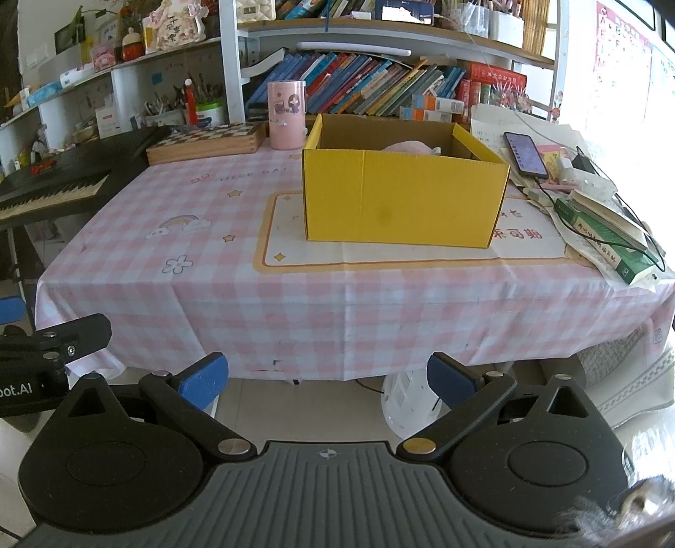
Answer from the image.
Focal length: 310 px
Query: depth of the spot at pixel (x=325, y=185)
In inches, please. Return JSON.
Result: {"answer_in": 13}
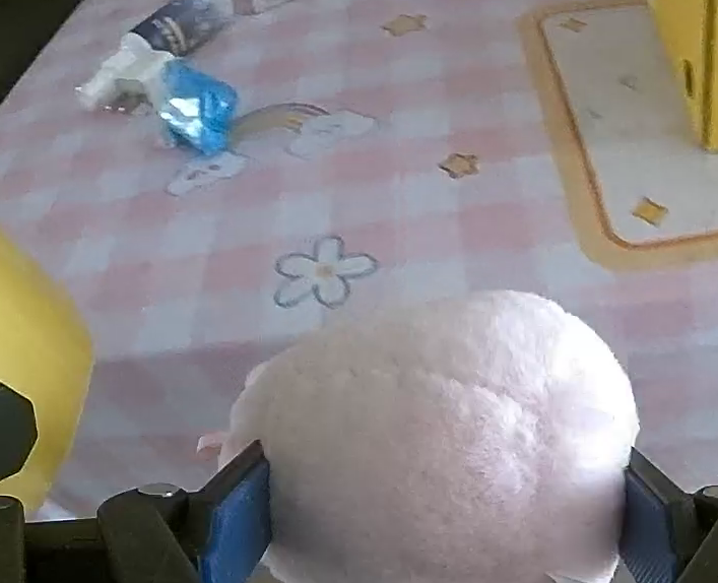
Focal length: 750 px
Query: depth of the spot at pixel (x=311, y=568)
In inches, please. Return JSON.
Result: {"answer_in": 5}
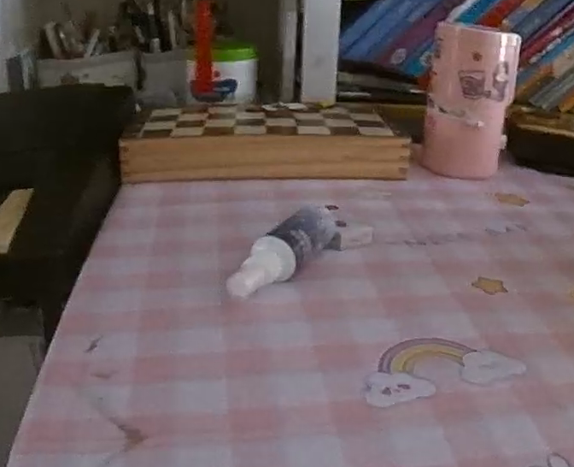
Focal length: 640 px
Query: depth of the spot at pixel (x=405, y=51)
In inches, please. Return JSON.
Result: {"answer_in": 32}
